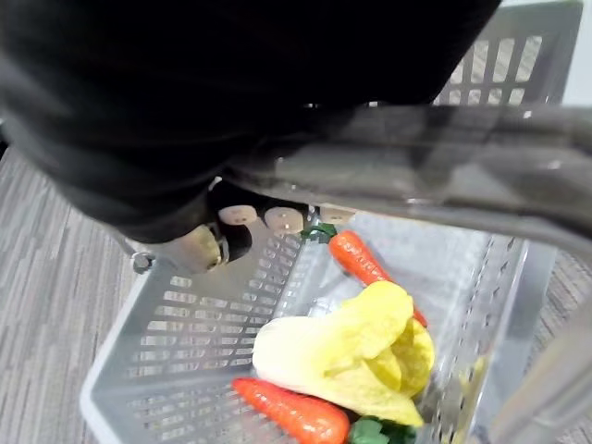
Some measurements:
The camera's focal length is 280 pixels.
Question: From the camera, how far is the spot at pixel (574, 370) (cm)?
Answer: 7.0

Question: Tell me: the spot at pixel (565, 392) or the spot at pixel (459, 166), which is nearer the camera?
Answer: spot at pixel (459, 166)

Question: please estimate depth for the spot at pixel (142, 204)
[cm]
Answer: 6.7

Question: Is the spot at pixel (300, 265) more remote from the camera than the spot at pixel (191, 302)? Reply YES or NO.
Answer: YES

Question: The spot at pixel (354, 178) — depth (cm)?
Answer: 5.9

